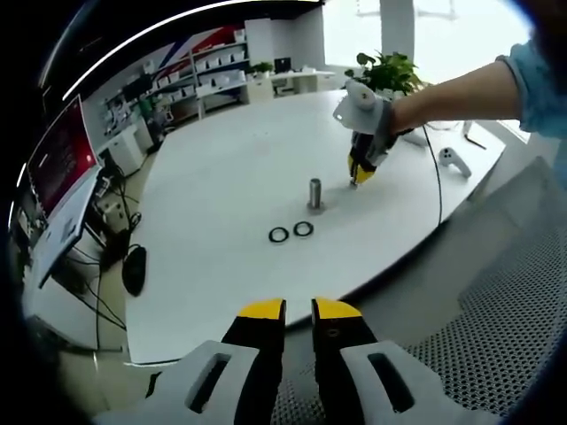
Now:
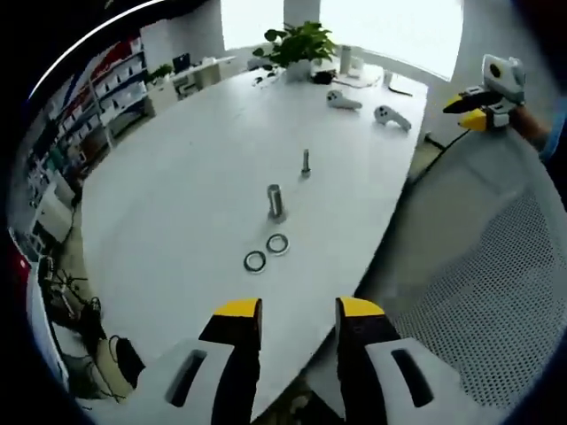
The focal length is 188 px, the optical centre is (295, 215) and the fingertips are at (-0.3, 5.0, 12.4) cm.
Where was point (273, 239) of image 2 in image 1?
[301, 225]
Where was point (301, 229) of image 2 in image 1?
[330, 225]
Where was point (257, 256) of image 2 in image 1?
[282, 232]
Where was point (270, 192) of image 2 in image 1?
[312, 184]
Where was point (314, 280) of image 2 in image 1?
[321, 268]
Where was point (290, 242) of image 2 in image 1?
[315, 231]
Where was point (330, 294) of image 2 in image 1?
[329, 285]
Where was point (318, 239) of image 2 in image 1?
[341, 237]
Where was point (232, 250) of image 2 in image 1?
[264, 221]
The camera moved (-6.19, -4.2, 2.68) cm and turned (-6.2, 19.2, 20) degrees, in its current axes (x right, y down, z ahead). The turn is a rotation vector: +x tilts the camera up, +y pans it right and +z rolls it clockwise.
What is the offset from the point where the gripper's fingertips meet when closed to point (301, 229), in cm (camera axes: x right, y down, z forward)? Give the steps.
Same point in image 1: (330, 225)
Lens distortion: small
Corrected for the turn = (330, 225) rotated by (6.2, -19.2, -20) degrees = (265, 203)
Shift in x = 265 - 301 = -36 px
Pixels from centre = 265 - 295 = -30 px
Depth = (focal length * move right - pixels from centre * move ahead) / shift = (188 * (-6.19) - (-30) * 2.68) / (-36) = (-1163.72 - (-80.4)) / (-36) = -1083.32 / (-36) = 30.1 cm
Right of the camera = (x - centre x) * depth / focal length = (301 - 295) * 30.1 / 188 = 1.0 cm
Down from the camera = (y - centre y) * depth / focal length = (229 - 215) * 30.1 / 188 = 2.2 cm
Offset = (right, down, depth) - fingertips = (1.0, 2.2, 30.1) - (-0.3, 5.0, 12.4) = (1.3, -2.8, 17.7) cm
Between the fingers? no
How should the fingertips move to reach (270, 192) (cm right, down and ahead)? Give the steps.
Same point in image 1: (312, 184)
Lens distortion: small
Corrected for the turn = (312, 184) rotated by (6.2, -19.2, -20) degrees = (233, 168)
Shift in x = 233 - 270 = -37 px
Pixels from centre = 233 - 295 = -62 px
Depth = (focal length * move right - pixels from centre * move ahead) / shift = (188 * (-6.19) - (-62) * 2.68) / (-37) = (-1163.72 - (-166.16)) / (-37) = -997.56 / (-37) = 27.0 cm
Right of the camera = (x - centre x) * depth / focal length = (270 - 295) * 27.0 / 188 = -3.6 cm
Down from the camera = (y - centre y) * depth / focal length = (192 - 215) * 27.0 / 188 = -3.3 cm
Offset = (right, down, depth) - fingertips = (-3.6, -3.3, 27.0) - (-0.3, 5.0, 12.4) = (-3.3, -8.3, 14.6) cm
Between the fingers? no
